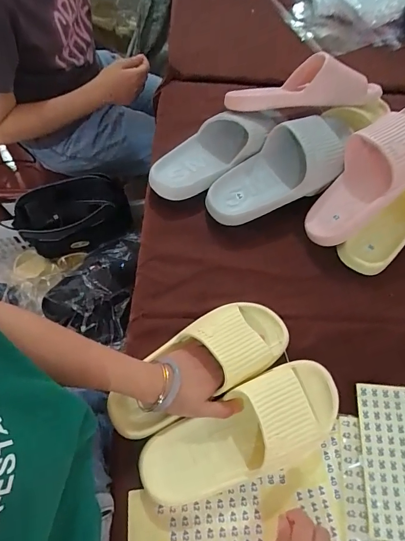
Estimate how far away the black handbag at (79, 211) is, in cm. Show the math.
Edges: (13, 228), (126, 196)
True size ≈ 29.6 cm
Size in the image = √((126 − 13)² + (228 − 196)²) = 117 px
Focal length ≈ 370 px
Distance from the camera = focal length × true size ÷ size in the image = 370 × 29.6 ÷ 117 = 93.6 cm
